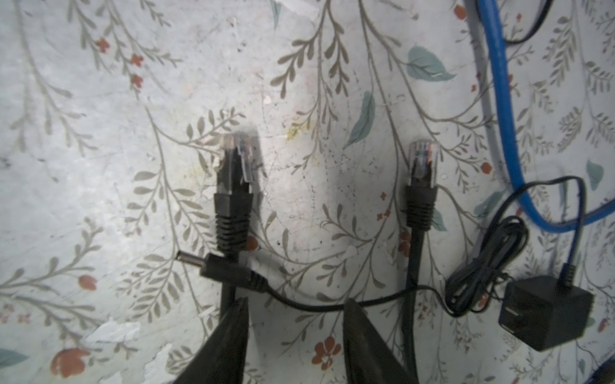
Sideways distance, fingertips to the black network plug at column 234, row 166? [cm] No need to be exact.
left 2 centimeters
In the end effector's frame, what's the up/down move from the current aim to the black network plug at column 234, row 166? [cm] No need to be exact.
up 6 centimeters
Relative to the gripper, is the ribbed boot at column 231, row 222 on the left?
yes
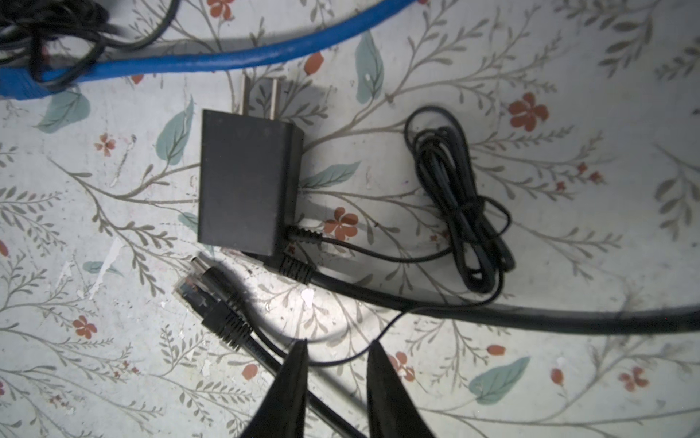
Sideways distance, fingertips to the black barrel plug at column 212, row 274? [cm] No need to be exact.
left 6 centimeters
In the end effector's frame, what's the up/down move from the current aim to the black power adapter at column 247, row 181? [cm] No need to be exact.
up 6 centimeters
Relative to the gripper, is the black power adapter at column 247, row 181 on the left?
yes
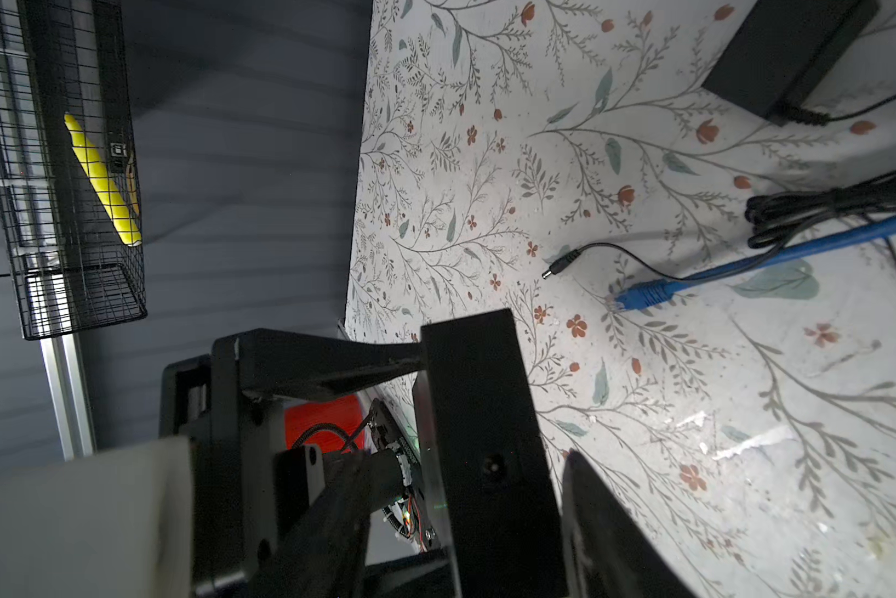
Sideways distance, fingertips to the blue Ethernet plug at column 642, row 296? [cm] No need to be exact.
right 11 centimeters
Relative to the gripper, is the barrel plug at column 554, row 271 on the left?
no
